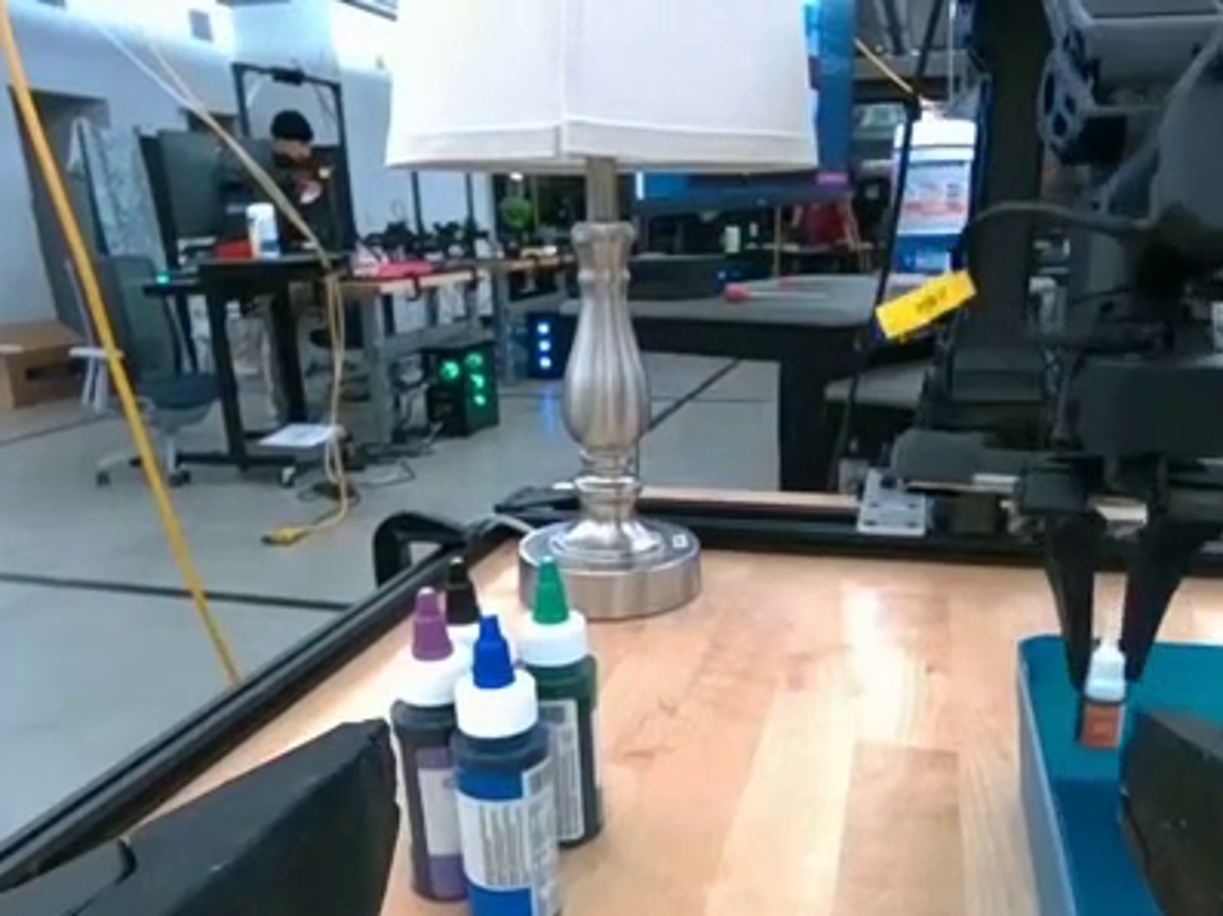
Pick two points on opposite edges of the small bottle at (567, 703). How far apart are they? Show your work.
Physical size ~ 11.6 cm
Opposite edges: (540, 565), (594, 837)
Apparent size = sqrt((594 - 540)**2 + (837 - 565)**2) = 277 px
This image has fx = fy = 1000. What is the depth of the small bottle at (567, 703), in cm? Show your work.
Depth = focal length * physical size / apparent size = 1000 * 11.6 / 277 = 41.9 cm
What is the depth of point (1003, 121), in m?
0.604
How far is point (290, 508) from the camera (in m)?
3.655
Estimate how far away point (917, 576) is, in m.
0.693
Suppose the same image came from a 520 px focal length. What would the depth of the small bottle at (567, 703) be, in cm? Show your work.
Depth = focal length * physical size / apparent size = 520 * 11.6 / 277 = 21.8 cm
